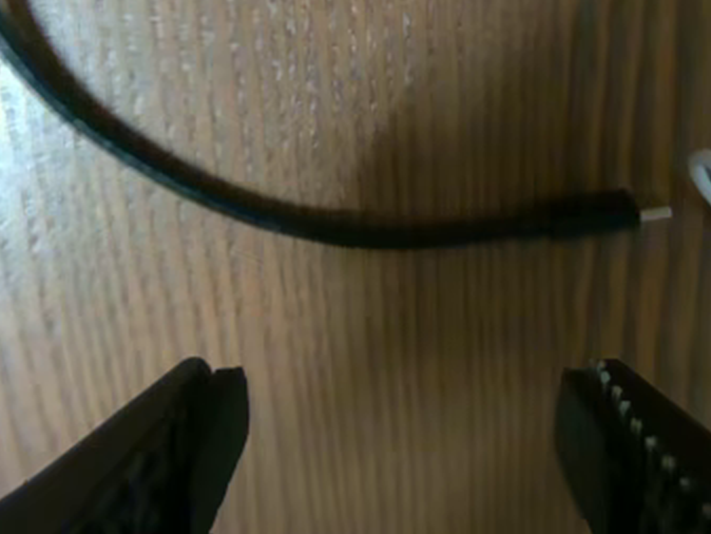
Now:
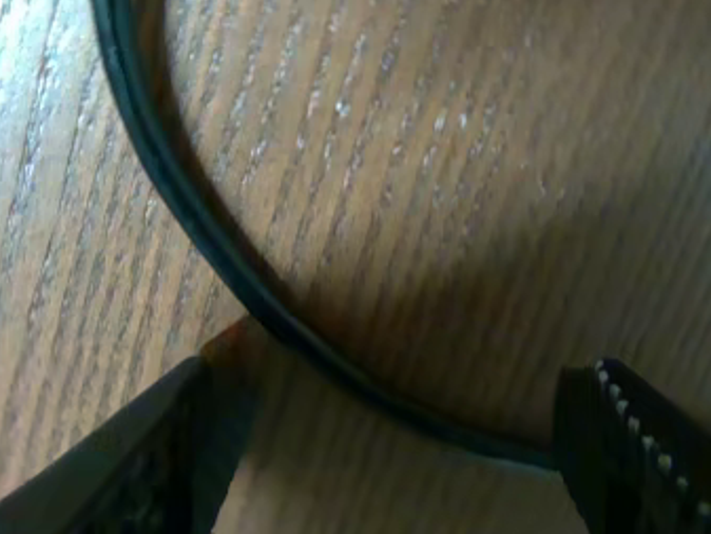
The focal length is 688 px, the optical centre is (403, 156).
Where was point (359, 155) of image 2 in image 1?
[207, 58]
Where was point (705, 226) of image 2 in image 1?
[495, 22]
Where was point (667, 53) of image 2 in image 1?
out of view
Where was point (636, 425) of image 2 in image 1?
on the gripper
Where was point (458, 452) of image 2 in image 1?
[380, 254]
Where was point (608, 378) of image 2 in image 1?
on the gripper
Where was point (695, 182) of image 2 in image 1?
out of view
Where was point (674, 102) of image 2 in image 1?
out of view
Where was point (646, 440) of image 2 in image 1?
on the gripper
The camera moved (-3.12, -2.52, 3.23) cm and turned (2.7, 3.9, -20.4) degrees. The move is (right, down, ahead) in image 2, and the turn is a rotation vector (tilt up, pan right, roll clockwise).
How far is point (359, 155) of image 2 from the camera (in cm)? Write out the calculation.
In image 1: (207, 58)
Lens distortion: small
Without the rotation = (207, 58) rotated by (-2.7, -3.9, 20.4) degrees = (200, 18)
Shift in x = 200 - 359 = -159 px
Pixels from centre = 200 - 403 = -203 px
Depth = (focal length * move right - pixels from centre * move ahead) / shift = (688 * (-3.12) - (-203) * 3.23) / (-159) = (-2146.56 - (-655.69)) / (-159) = -1490.87 / (-159) = 9.4 cm
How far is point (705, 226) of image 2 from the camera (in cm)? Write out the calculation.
In image 1: (495, 22)
Lens distortion: small
Without the rotation = (495, 22) rotated by (-2.7, -3.9, 20.4) degrees = (483, 87)
Shift in x = 483 - 705 = -222 px
Pixels from centre = 483 - 403 = 80 px
Depth = (focal length * move right - pixels from centre * move ahead) / shift = (688 * (-3.12) - 80 * 3.23) / (-222) = (-2146.56 - 258.4) / (-222) = -2404.96 / (-222) = 10.8 cm
